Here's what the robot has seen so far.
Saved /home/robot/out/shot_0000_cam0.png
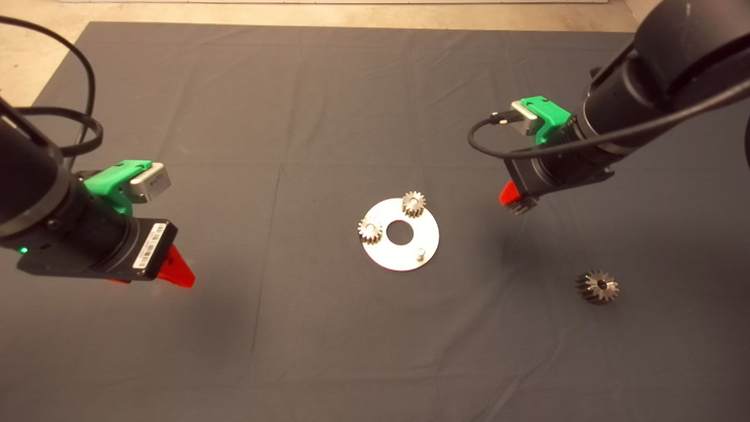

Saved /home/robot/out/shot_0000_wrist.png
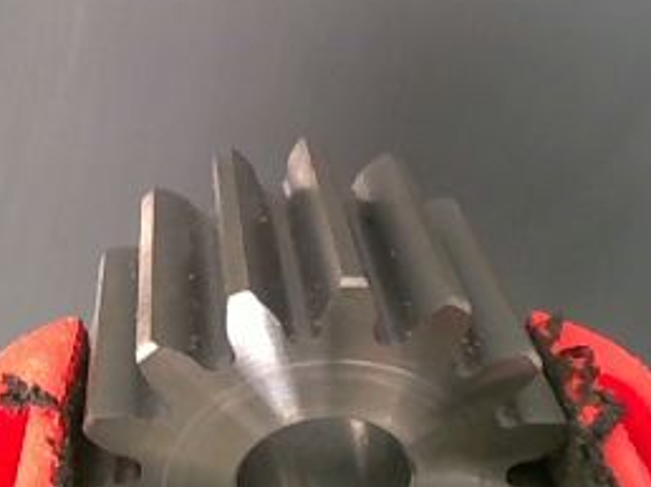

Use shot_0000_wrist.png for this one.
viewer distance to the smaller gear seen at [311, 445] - 9.2 cm
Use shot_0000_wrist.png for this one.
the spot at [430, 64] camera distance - 23.7 cm
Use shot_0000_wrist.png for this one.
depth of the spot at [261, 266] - 8.4 cm
